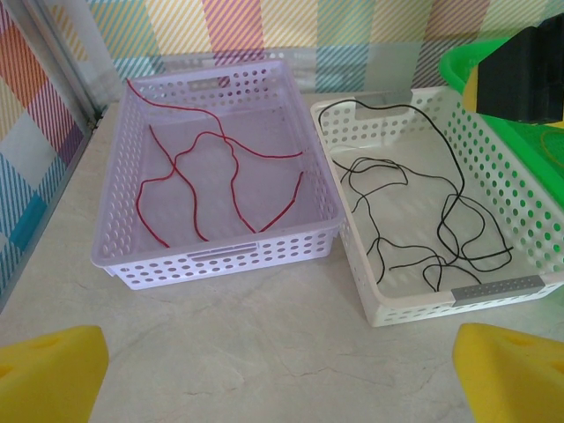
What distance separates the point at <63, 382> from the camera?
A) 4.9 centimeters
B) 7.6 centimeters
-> B)
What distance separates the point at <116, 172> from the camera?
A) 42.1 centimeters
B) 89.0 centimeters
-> A)
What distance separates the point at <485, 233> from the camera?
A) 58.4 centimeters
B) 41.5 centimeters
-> B)
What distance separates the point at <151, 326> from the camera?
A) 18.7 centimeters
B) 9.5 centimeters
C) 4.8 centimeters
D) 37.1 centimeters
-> D)
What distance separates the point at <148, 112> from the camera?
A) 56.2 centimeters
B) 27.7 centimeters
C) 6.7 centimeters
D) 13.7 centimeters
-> A)
